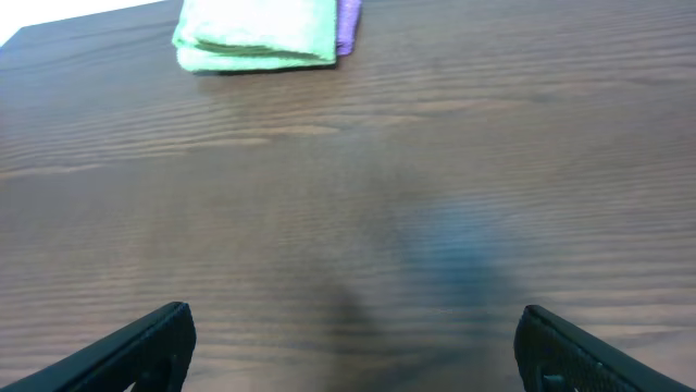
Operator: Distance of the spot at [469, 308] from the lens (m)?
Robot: Roughly 0.196 meters.
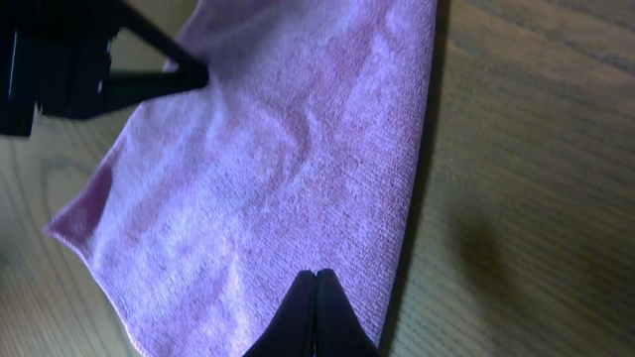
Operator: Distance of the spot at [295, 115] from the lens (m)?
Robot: Roughly 0.180 meters.
